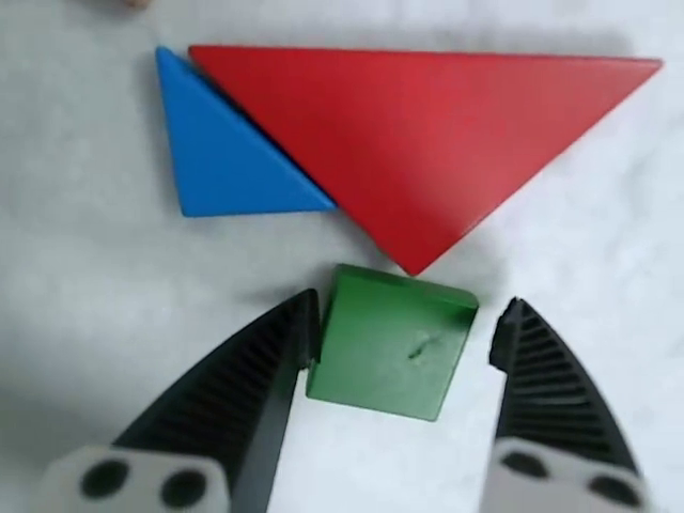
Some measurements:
Q: How far should the jaws open to grab the green square? Answer in a sentence.
A: To fit around the green square, the fingers should spread 3.5 cm.
Q: How far does the green square near [390, 358] sit from the red triangle near [428, 140]? Answer in a sentence.
A: The red triangle and the green square are 5.3 cm apart.
Q: Tell me the distance from the camera to the green square. Answer in a sentence.
A: The green square appears at a camera distance of 12.0 cm.
Q: distance from camera to the red triangle? Answer in a sentence.
A: As far as I can tell, the red triangle is 10.4 cm from the camera.
